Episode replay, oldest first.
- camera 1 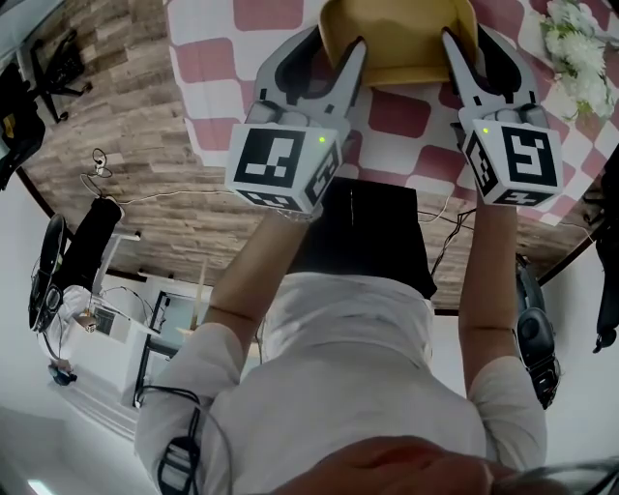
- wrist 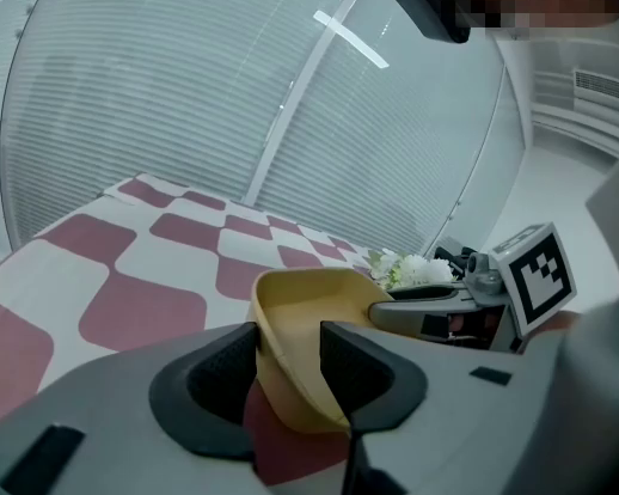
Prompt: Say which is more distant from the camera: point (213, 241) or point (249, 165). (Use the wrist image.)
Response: point (249, 165)

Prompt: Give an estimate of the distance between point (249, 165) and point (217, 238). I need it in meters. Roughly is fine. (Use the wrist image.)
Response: 0.35

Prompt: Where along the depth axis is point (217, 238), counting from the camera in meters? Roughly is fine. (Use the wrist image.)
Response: 0.23

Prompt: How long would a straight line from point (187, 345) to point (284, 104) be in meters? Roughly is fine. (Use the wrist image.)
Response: 0.57

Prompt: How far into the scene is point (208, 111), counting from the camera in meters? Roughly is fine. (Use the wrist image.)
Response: 0.36

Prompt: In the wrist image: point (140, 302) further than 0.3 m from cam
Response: Nope.

